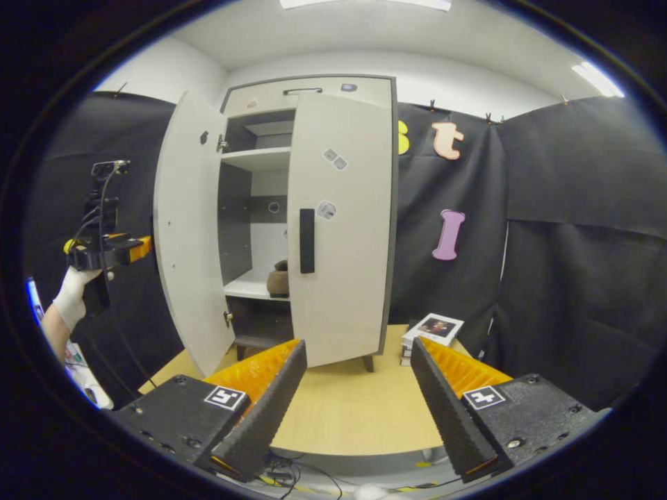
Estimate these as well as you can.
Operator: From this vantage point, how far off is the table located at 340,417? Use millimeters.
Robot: ~442 mm.
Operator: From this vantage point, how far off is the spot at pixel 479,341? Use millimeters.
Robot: ~1115 mm.
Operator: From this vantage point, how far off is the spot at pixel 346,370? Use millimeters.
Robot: ~663 mm.
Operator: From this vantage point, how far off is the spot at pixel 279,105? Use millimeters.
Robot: ~501 mm.
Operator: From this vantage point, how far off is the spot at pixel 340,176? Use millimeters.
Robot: ~484 mm.
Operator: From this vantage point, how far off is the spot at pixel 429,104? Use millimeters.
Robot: ~987 mm.
